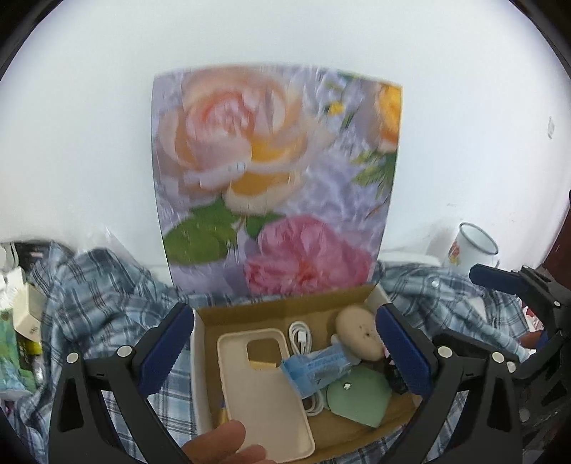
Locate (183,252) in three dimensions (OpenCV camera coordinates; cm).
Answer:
(-13.2, 1.5, 26.2)

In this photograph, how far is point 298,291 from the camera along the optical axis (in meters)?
0.304

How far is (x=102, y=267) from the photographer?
0.231 m

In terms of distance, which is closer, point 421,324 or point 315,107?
point 315,107

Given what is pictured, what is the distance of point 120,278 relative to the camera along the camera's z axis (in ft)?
0.817

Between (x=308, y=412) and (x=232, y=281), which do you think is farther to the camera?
(x=232, y=281)

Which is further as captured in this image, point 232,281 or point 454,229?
point 454,229

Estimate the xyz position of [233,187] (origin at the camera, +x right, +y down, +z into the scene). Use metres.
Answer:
(-0.058, -0.059, 0.233)

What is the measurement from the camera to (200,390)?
161mm

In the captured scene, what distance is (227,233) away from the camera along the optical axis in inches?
10.11

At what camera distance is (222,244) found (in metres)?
0.262

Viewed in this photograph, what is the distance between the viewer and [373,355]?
202 mm

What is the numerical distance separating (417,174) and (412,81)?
0.519ft

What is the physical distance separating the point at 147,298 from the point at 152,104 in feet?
0.819

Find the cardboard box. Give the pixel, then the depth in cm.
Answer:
(250, 312), 24.5 cm

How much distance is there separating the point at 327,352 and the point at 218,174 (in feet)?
0.718

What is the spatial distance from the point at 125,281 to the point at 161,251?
7.7cm

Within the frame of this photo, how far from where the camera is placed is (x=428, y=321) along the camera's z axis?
258 millimetres

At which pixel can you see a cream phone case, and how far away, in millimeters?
[261,389], 177 millimeters
